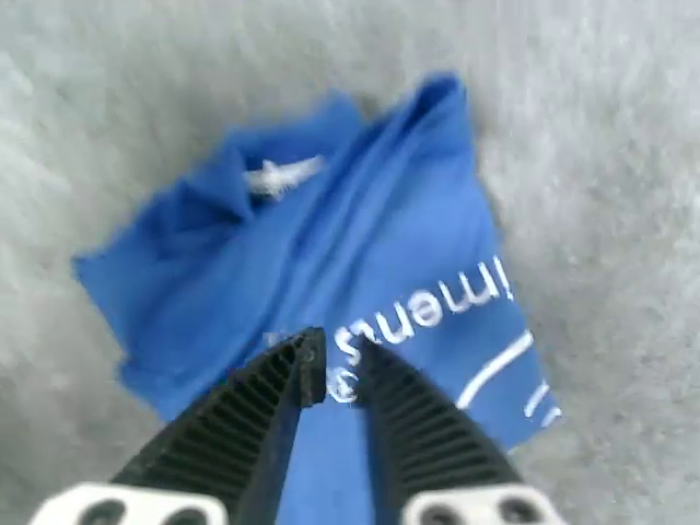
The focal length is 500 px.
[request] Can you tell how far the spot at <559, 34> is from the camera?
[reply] 20.0 cm
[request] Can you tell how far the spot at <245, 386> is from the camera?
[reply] 10.5 cm
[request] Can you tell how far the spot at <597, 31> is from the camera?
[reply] 20.1 cm
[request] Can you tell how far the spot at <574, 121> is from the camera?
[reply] 20.7 cm
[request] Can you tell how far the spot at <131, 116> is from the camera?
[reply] 18.9 cm
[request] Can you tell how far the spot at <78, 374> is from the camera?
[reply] 21.2 cm
